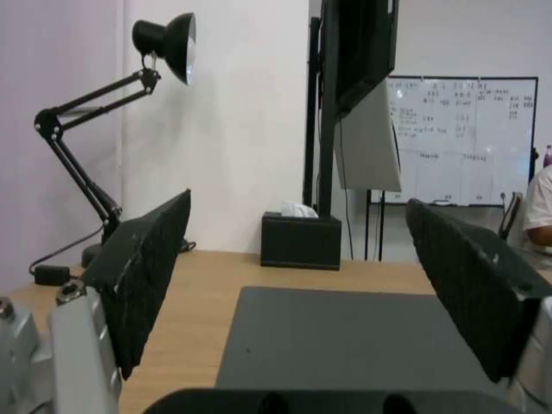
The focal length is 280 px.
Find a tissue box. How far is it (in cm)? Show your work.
Location: (294, 242)
Edge pixels: (262, 238), (340, 243)
Apparent span = √((340 − 262)² + (243 − 238)²) = 78 px
Physical span ≈ 19.7 cm
Depth = focal length × physical span / apparent span = 280 × 19.7 / 78 = 70.7 cm
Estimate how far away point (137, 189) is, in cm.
82.7
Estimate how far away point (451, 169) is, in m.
2.806
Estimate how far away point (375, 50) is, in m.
0.774
